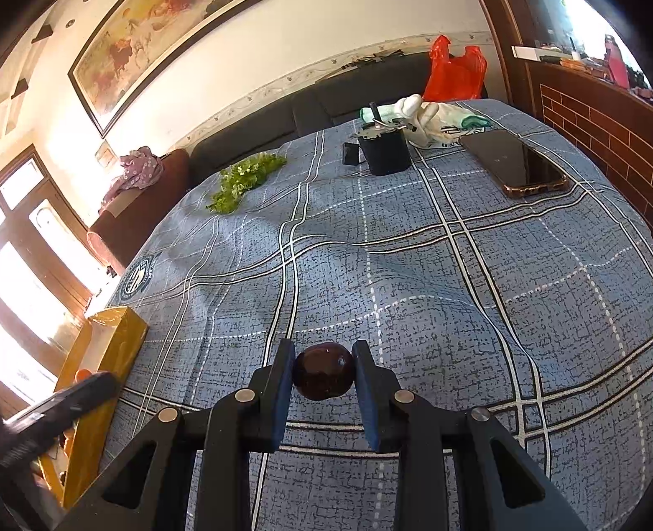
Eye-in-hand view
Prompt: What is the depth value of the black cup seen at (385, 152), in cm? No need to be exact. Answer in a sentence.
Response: From where the picture was taken, the black cup seen at (385, 152) is about 28 centimetres away.

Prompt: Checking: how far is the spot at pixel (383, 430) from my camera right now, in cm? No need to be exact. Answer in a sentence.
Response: From the lens, the spot at pixel (383, 430) is about 6 centimetres away.

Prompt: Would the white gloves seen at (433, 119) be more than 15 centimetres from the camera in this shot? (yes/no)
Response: yes

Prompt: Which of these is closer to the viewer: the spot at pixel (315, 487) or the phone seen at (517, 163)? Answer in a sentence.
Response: Comparing how far the spot at pixel (315, 487) and the phone seen at (517, 163) are from the camera, the nearer is the spot at pixel (315, 487).

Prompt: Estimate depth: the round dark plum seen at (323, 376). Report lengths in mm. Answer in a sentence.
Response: The round dark plum seen at (323, 376) has a depth from the camera of 100 millimetres.

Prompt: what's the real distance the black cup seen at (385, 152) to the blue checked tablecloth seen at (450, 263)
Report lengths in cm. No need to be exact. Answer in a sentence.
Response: Measured in 3D, the distance from the black cup seen at (385, 152) to the blue checked tablecloth seen at (450, 263) is 17 centimetres.

